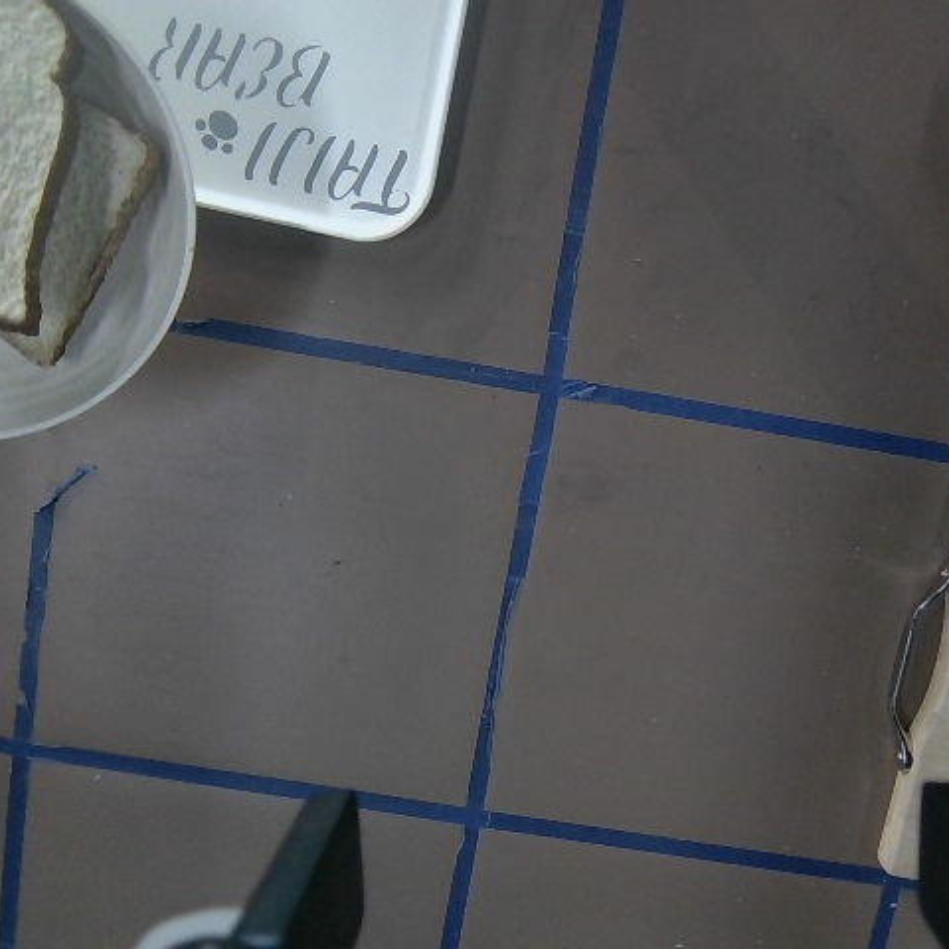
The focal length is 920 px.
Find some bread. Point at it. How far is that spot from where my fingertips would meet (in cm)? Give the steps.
Where the fingertips would meet: pixel (633, 805), depth ≈ 16.0 cm
Bread: pixel (111, 159), depth ≈ 33.6 cm
Forward = object depth - fingertip depth = 33.6 - 16.0 = 17.6 cm
Right of the fingertips ≈ -17.8 cm
Down from the fingertips ≈ -17.3 cm
Total distance = √(forward² + right² + down²) = √(17.6² + (-17.8)² + (-17.3)²) = 30.4 cm
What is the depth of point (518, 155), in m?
0.45
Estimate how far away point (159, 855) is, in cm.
50.5
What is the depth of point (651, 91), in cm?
45.0
